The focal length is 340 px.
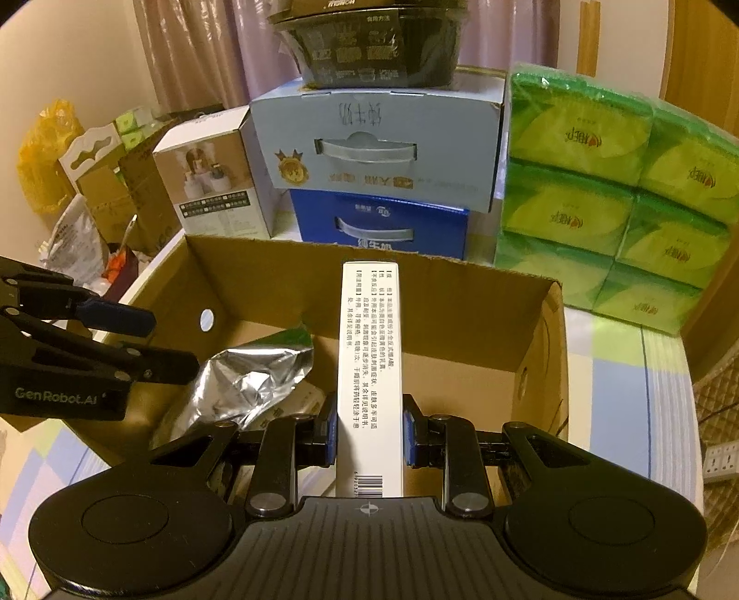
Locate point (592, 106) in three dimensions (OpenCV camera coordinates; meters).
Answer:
(0.185, -0.174, 0.200)

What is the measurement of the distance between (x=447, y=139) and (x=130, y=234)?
108.7 centimetres

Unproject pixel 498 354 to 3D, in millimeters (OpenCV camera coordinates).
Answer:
(118, 33, 300)

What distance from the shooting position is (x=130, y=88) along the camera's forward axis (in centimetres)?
118.0

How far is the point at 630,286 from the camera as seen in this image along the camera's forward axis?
0.298m

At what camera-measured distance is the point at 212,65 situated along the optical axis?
3.616ft

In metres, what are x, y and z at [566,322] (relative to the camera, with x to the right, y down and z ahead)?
(0.226, 0.005, 0.349)

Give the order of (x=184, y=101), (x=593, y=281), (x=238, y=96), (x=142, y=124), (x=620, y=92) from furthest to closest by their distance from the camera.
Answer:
(x=184, y=101), (x=238, y=96), (x=142, y=124), (x=593, y=281), (x=620, y=92)

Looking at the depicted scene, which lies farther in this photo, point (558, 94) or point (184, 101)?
point (184, 101)

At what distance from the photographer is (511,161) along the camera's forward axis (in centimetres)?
27.3

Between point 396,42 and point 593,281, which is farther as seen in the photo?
point 593,281

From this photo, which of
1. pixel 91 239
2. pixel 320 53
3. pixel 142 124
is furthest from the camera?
pixel 142 124

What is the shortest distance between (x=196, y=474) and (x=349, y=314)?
0.287 feet

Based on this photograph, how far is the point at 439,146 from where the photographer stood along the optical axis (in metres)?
0.300

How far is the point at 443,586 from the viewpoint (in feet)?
0.123

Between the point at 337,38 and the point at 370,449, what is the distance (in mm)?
337

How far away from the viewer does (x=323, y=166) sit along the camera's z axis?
366 mm

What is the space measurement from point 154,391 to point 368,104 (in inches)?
13.62

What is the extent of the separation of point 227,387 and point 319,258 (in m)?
0.133

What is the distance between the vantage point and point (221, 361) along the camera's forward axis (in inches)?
10.60

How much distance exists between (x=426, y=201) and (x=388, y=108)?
0.362 feet

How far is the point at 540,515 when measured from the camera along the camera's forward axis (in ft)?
0.163

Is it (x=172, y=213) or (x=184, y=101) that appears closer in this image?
(x=172, y=213)
